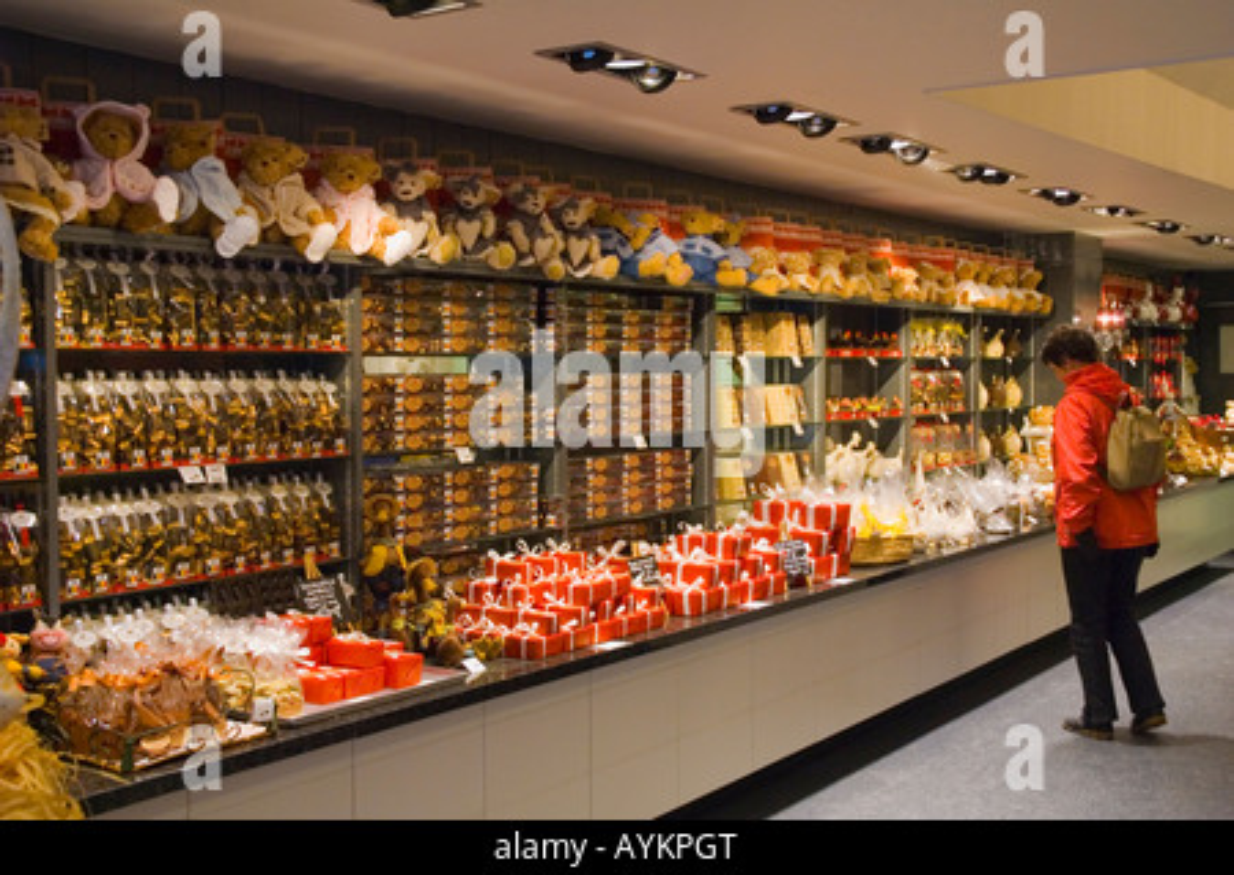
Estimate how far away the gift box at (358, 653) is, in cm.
367.8
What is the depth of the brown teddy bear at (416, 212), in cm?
493.4
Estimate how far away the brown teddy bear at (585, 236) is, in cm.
567.2
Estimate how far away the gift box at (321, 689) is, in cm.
350.4
